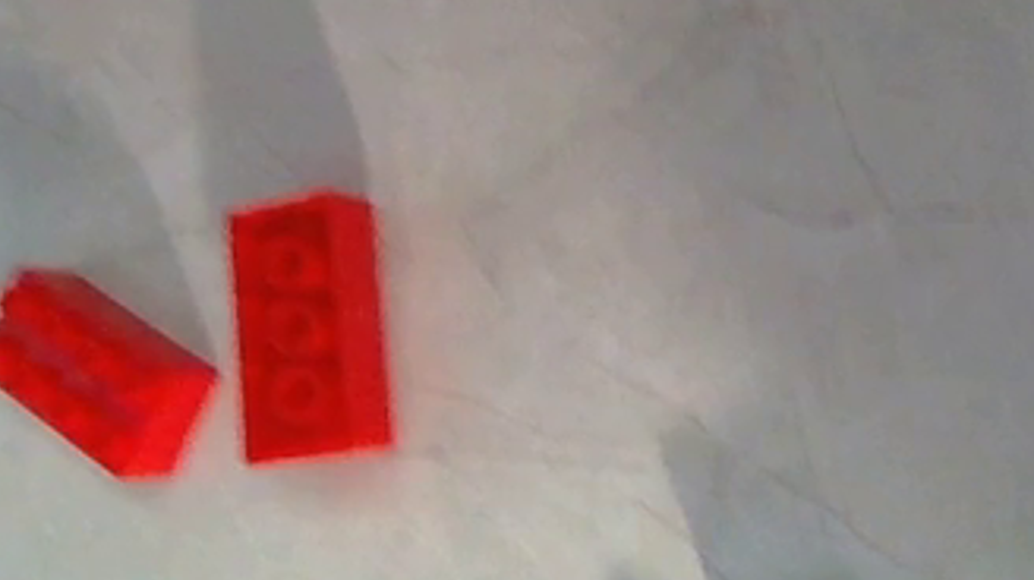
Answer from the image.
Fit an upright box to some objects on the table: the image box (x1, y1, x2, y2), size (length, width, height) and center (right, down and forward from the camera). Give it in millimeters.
red toy brick: [230, 192, 394, 463], [62, 35, 23], [-48, 9, 319] mm

